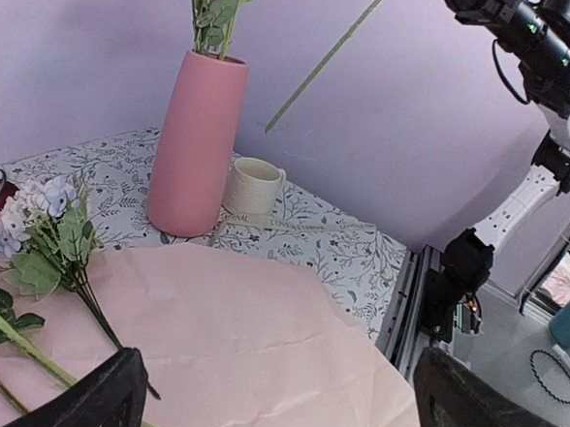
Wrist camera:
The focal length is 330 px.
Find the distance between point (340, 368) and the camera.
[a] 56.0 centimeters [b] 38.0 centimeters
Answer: b
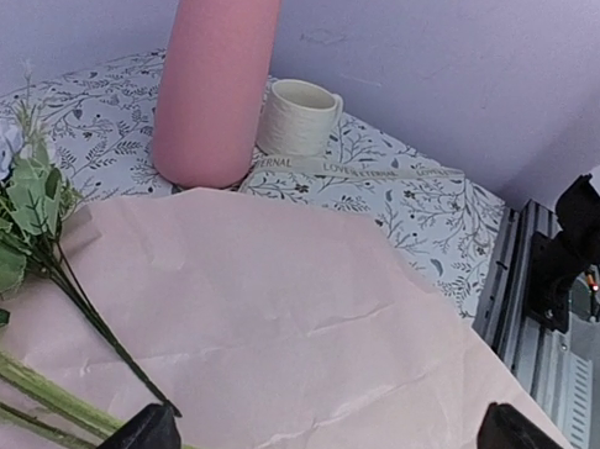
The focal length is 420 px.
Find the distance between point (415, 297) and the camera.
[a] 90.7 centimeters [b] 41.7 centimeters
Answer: b
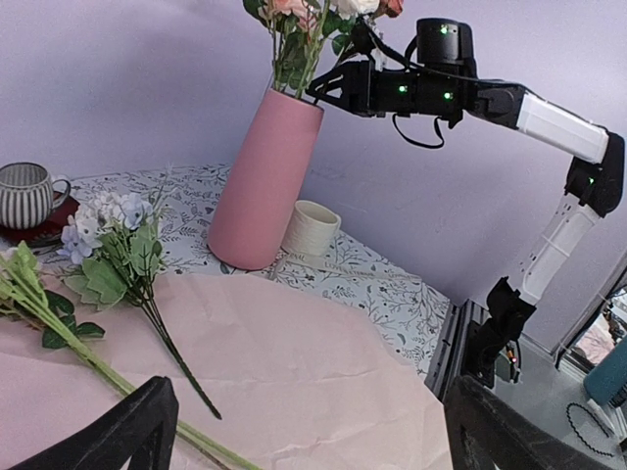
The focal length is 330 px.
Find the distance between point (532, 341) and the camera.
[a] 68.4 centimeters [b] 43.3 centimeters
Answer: a
